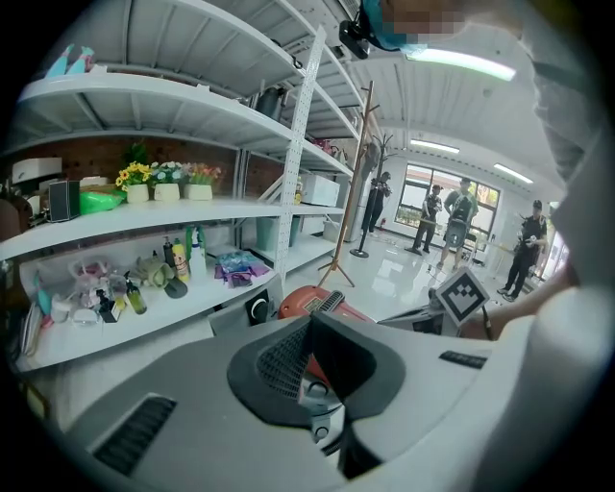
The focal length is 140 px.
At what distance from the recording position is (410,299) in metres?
1.174

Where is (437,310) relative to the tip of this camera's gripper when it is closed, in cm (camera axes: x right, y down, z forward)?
(19.8, 5.0, 6.9)

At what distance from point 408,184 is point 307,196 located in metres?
5.012

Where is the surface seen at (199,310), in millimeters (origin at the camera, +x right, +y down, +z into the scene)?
(-512, 297, 546)

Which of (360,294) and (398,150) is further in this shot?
(398,150)

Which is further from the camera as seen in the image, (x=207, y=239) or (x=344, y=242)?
(x=344, y=242)

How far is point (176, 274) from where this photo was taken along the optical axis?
0.630 m

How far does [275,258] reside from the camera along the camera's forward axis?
920mm

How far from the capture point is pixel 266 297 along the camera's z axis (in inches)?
16.85

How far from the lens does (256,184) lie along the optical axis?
51.66 inches

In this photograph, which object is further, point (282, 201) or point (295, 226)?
point (295, 226)

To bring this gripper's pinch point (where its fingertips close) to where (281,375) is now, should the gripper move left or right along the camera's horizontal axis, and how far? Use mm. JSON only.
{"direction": "left", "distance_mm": 25}

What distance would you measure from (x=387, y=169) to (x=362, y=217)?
131.27 inches

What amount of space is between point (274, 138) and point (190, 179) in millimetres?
527

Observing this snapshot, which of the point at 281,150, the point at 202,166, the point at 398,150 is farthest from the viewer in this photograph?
the point at 398,150

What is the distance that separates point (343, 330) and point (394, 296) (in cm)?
140.2

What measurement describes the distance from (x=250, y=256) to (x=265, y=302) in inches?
23.14

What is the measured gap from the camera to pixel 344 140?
2.397m

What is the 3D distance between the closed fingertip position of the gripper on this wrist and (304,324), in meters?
0.022

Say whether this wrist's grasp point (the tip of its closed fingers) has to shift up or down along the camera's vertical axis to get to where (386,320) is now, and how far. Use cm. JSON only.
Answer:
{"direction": "down", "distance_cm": 8.6}

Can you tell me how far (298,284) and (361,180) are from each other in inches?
76.42

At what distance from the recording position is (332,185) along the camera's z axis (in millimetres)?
1354

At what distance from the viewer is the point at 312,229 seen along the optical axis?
234.1 centimetres

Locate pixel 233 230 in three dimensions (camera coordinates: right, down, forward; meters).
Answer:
(-0.669, -0.147, 1.191)

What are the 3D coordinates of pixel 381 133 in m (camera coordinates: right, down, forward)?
(1.997, -3.173, 3.201)

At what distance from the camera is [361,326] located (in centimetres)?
8.3

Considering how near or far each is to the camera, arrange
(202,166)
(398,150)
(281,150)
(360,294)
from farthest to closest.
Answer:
(398,150) → (360,294) → (281,150) → (202,166)
